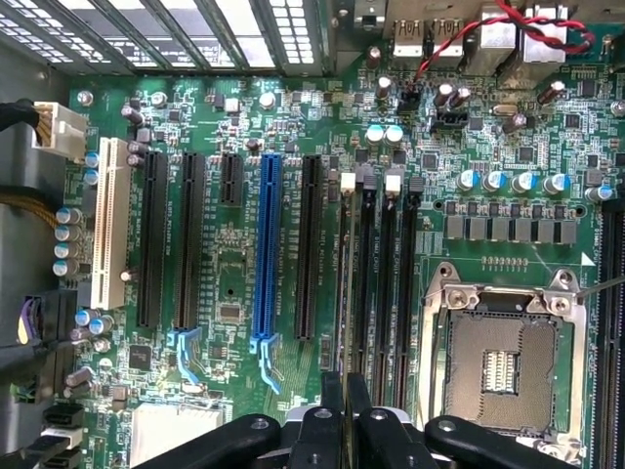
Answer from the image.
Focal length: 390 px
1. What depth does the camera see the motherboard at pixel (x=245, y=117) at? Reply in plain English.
Seen from the camera, the motherboard at pixel (x=245, y=117) lies at a depth of 200 mm.
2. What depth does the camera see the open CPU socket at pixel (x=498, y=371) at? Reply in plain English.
Seen from the camera, the open CPU socket at pixel (x=498, y=371) lies at a depth of 186 mm.
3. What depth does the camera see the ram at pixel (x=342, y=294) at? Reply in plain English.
Seen from the camera, the ram at pixel (x=342, y=294) lies at a depth of 192 mm.
